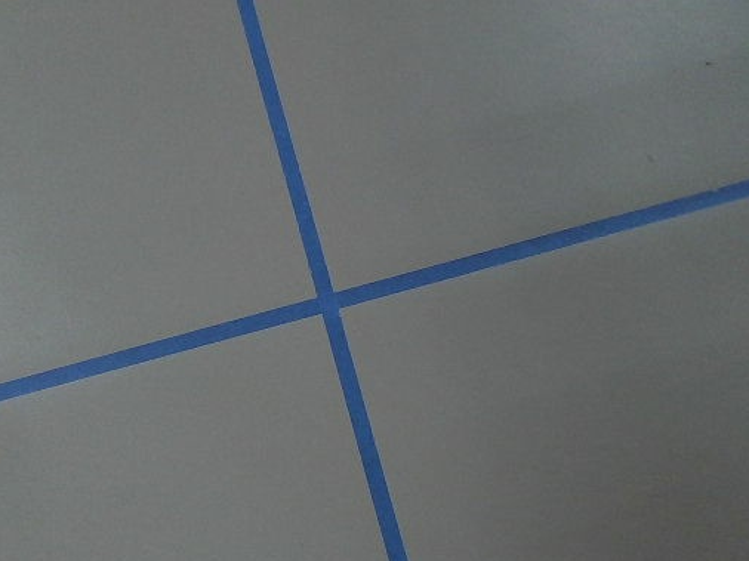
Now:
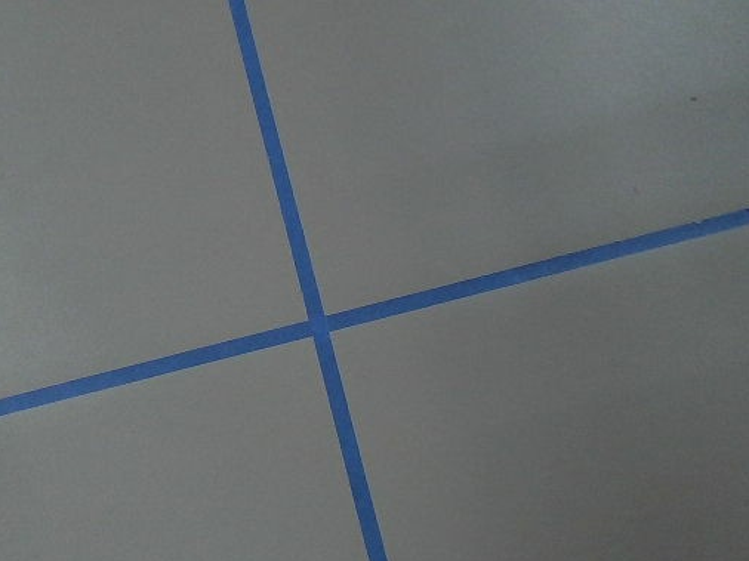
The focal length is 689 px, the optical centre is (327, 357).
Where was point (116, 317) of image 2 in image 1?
[120, 297]
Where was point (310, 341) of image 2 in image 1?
[319, 318]
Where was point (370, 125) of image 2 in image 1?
[377, 96]
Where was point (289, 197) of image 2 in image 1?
[295, 172]
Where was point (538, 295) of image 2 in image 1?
[552, 267]
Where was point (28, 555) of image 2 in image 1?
[36, 541]
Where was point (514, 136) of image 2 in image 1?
[525, 106]
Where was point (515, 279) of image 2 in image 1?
[529, 251]
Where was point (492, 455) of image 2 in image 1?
[507, 431]
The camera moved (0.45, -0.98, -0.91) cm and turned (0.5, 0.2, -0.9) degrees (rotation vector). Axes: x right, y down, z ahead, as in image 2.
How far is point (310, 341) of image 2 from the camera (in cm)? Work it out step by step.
Match in image 1: (319, 318)
Lens distortion: small
Without the rotation = (319, 318) rotated by (-0.5, -0.2, 0.9) degrees = (317, 324)
Shift in y = 324 − 341 = -17 px
Pixels from centre = 324 − 357 = -33 px
Depth = (focal length × move down − pixels from centre × move ahead) ÷ shift = (689 × (-0.98) − (-33) × (-0.91)) ÷ (-17) = (-675.22 − 30.03) ÷ (-17) = -705.25 ÷ (-17) = 41.5 cm
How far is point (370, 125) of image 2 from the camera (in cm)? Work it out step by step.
Match in image 1: (377, 96)
Lens distortion: small
Without the rotation = (377, 96) rotated by (-0.5, -0.2, 0.9) degrees = (378, 104)
Shift in y = 104 − 125 = -21 px
Pixels from centre = 104 − 357 = -253 px
Depth = (focal length × move down − pixels from centre × move ahead) ÷ shift = (689 × (-0.98) − (-253) × (-0.91)) ÷ (-21) = (-675.22 − 230.23) ÷ (-21) = -905.45 ÷ (-21) = 43.1 cm
